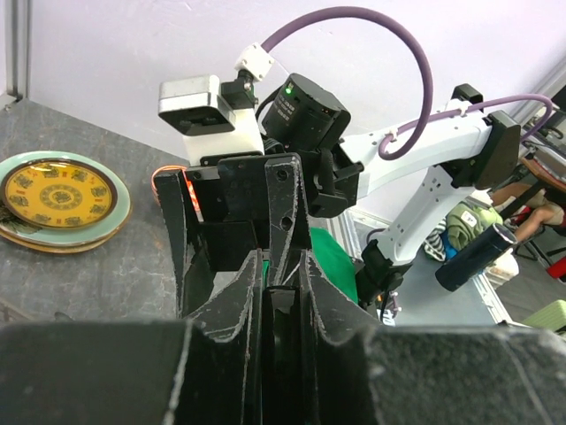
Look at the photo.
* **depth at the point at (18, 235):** 45 cm
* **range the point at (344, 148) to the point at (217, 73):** 45 cm
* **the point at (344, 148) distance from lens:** 39 cm
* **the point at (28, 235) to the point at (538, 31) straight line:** 98 cm
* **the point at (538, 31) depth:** 71 cm
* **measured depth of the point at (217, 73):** 72 cm
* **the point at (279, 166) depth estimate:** 23 cm
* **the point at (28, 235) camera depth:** 46 cm
